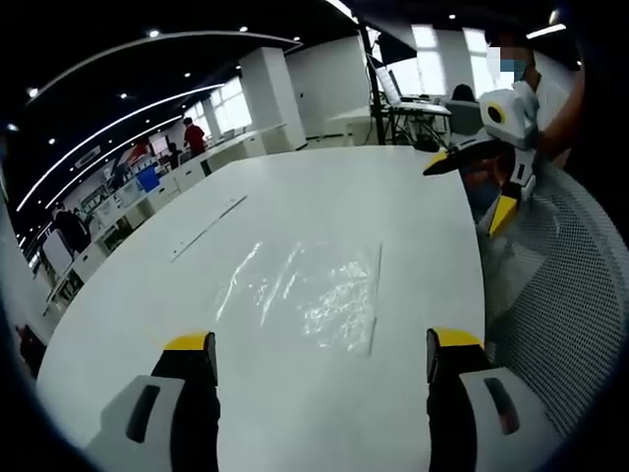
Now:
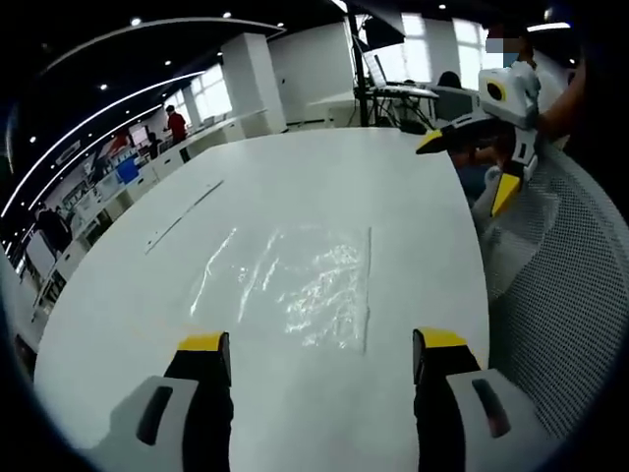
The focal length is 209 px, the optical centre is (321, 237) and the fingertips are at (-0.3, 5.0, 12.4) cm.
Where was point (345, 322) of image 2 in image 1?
[355, 328]
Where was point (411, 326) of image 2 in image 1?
[424, 328]
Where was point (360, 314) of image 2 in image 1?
[368, 321]
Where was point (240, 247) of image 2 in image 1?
[263, 260]
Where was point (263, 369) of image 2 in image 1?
[281, 367]
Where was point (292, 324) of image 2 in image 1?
[308, 329]
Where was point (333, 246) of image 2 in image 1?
[347, 261]
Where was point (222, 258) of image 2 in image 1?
[247, 269]
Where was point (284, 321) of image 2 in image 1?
[301, 326]
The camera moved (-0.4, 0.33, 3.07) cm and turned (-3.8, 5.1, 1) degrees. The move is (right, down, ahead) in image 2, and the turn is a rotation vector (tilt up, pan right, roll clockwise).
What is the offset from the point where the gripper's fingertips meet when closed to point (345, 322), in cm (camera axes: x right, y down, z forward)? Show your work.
Match in image 1: (355, 328)
Lens distortion: too large to triangulate
Estimated depth ≈ 18.4 cm
Right of the camera ≈ 2.3 cm
Down from the camera ≈ 8.0 cm
From the fingertips = (right, down, depth) − fingertips = (2.3, 8.0, 18.4) − (-0.3, 5.0, 12.4) = (2.6, 3.0, 6.0) cm
Between the fingers? no
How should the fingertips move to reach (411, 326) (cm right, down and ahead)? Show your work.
Match in image 1: (424, 328)
Lens distortion: too large to triangulate
Estimated depth ≈ 16.6 cm
Right of the camera ≈ 8.3 cm
Down from the camera ≈ 8.2 cm
From the fingertips = (right, down, depth) − fingertips = (8.3, 8.2, 16.6) − (-0.3, 5.0, 12.4) = (8.6, 3.2, 4.2) cm
Between the fingers? no
